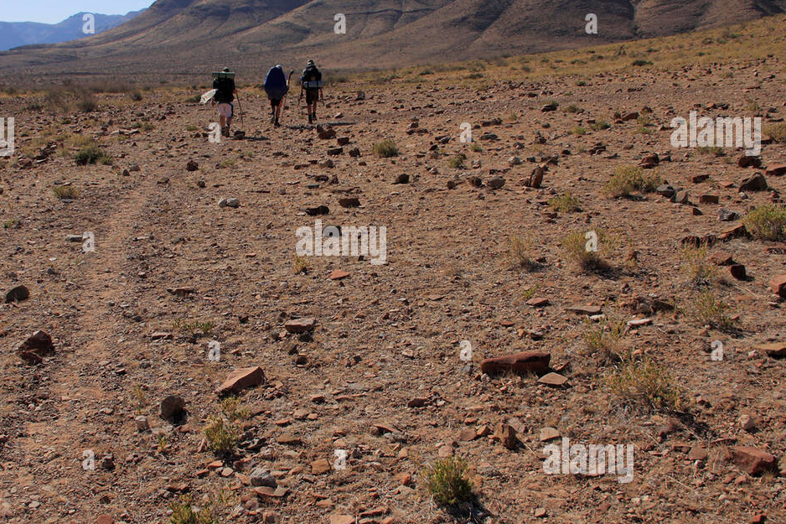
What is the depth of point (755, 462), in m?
3.762
